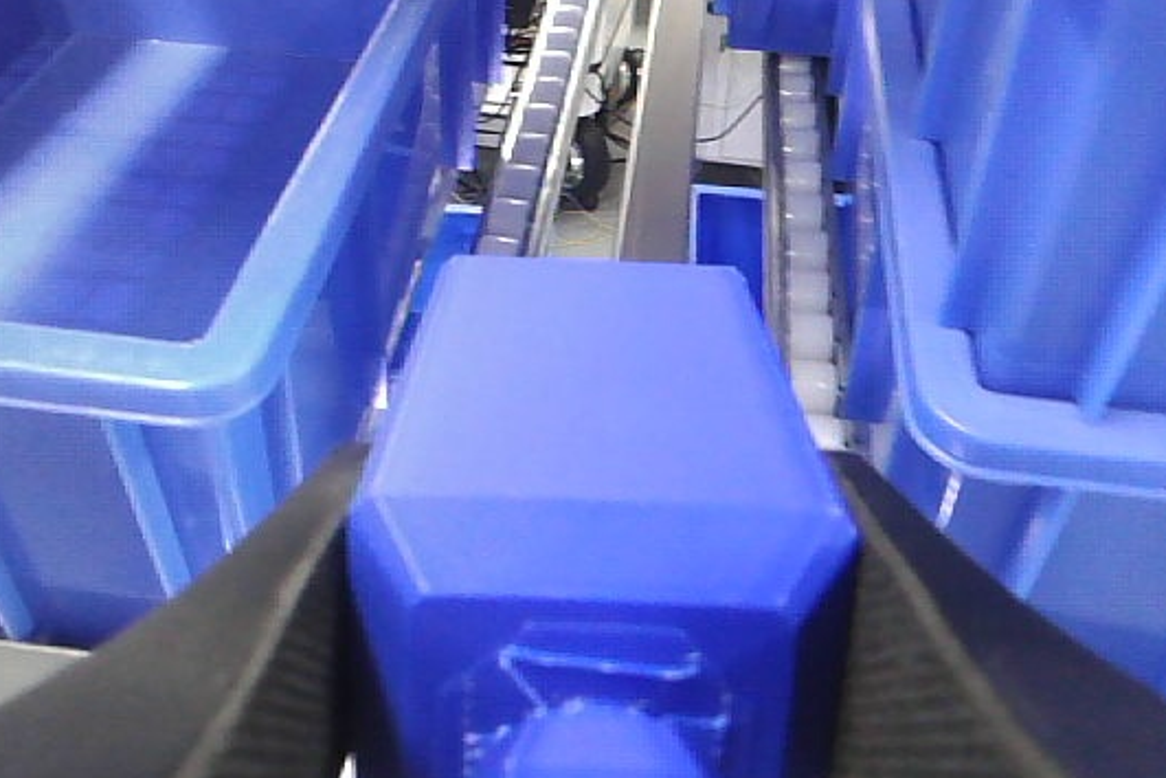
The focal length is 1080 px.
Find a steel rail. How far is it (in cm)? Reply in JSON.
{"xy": [670, 51], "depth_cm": 75.8}
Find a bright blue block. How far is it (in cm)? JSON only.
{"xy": [598, 471], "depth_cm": 10.0}
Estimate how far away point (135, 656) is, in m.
0.08
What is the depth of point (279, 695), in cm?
7.8
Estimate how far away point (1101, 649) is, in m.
0.36
